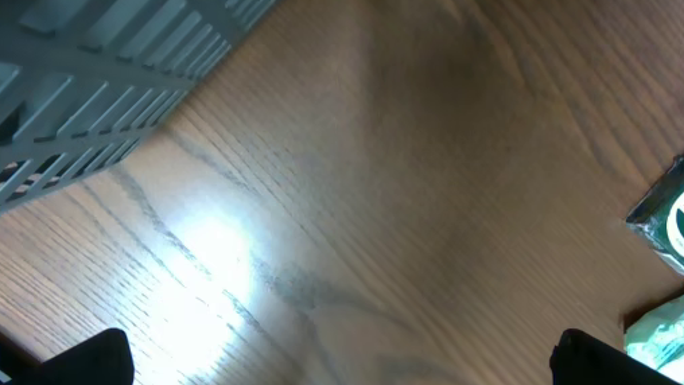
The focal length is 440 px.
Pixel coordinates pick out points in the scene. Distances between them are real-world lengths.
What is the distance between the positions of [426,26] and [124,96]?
20.1 cm

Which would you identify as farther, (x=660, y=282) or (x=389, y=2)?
(x=660, y=282)

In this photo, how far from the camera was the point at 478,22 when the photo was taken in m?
0.298

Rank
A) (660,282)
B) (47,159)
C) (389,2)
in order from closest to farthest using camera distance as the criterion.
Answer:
(47,159) < (389,2) < (660,282)

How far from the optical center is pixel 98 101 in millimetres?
165

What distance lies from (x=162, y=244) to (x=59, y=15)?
9.04 inches

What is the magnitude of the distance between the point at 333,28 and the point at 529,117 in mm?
150

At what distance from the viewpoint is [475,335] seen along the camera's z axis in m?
0.330

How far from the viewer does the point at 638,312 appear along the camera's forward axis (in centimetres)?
33.3

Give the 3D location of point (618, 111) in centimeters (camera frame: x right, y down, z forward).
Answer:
(19.7, -5.8, 31.1)

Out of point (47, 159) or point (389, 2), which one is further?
point (389, 2)

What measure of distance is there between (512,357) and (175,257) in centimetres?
26.4

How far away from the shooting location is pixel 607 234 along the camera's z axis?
1.061 feet

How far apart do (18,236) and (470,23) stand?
1.138ft

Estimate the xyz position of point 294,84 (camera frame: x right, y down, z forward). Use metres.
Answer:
(-0.033, -0.073, 0.298)

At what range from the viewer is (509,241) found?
321mm

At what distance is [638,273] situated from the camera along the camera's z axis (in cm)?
32.9

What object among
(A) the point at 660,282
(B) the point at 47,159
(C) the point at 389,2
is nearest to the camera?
(B) the point at 47,159

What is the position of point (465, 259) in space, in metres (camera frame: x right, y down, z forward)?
(0.090, 0.049, 0.321)

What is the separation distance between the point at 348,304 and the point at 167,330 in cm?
13.4

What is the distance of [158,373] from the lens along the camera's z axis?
32.1cm

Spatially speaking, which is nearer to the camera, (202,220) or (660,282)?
(202,220)

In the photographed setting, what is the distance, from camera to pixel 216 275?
31.3 cm
